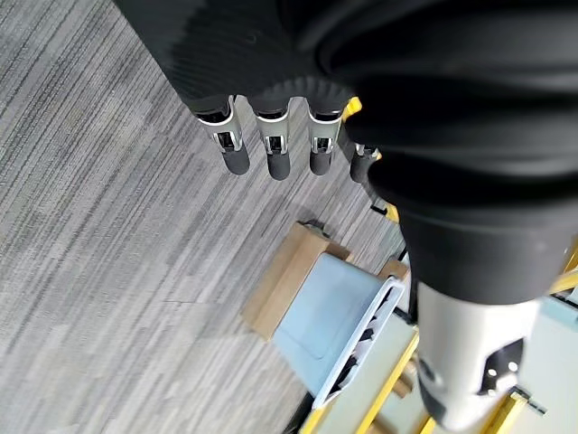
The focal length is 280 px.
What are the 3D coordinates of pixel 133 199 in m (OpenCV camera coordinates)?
(-0.345, -0.072, 0.604)

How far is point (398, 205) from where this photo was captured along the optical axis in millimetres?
70

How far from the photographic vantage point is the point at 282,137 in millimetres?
154

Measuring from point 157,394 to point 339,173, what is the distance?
1.03m

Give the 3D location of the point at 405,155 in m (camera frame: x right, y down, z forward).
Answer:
(0.025, -0.018, 0.065)

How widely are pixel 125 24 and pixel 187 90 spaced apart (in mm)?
529

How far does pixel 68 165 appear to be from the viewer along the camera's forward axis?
497mm

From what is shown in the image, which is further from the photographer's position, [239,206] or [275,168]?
[239,206]

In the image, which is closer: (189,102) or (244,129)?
(189,102)

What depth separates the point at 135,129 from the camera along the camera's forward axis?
1.776ft

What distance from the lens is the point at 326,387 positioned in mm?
851

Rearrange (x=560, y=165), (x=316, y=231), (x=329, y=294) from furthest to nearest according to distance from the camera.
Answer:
1. (x=316, y=231)
2. (x=329, y=294)
3. (x=560, y=165)

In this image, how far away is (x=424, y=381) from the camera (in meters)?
0.10

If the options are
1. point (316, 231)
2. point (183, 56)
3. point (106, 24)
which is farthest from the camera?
point (316, 231)

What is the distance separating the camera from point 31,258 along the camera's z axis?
52.4cm

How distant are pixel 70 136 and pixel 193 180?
0.808 feet

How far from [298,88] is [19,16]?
0.54 metres

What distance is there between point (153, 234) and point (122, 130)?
0.25m

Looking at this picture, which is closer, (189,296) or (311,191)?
(189,296)

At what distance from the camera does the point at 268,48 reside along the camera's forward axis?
6.8 cm

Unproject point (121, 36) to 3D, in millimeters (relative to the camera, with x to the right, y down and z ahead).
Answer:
(-284, -322, 462)

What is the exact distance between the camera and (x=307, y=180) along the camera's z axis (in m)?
0.99

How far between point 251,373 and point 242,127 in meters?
1.19
